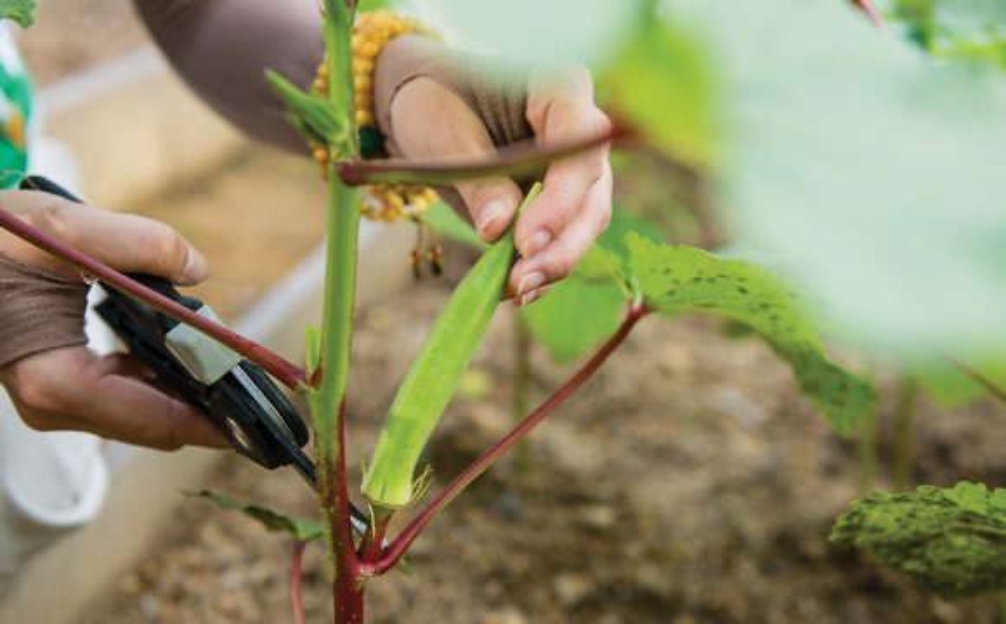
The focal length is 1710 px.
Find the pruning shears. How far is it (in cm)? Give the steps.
Location: (209, 373)
Endpoints: (21, 186), (365, 529)
Apparent span = sqrt((365 - 21)^2 + (529 - 186)^2) = 486 px
Real span ≈ 18.0 cm
Depth = focal length * real span / apparent span = 1710 * 18.0 / 486 = 63.3 cm
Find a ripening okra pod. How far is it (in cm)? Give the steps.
Location: (436, 375)
Endpoints: (373, 507), (536, 184)
Apparent span = sqrt((536 - 373)^2 + (507 - 184)^2) = 362 px
Real span ≈ 12.8 cm
Depth = focal length * real span / apparent span = 1710 * 12.8 / 362 = 60.5 cm
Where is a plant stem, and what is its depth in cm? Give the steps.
Location: (502, 446)
Endpoints: (363, 574), (647, 311)
Apparent span = sqrt((647 - 363)^2 + (574 - 311)^2) = 387 px
Real span ≈ 14.0 cm
Depth = focal length * real span / apparent span = 1710 * 14.0 / 387 = 61.9 cm
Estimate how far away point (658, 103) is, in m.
0.351
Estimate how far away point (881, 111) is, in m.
0.360
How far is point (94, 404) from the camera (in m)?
0.677
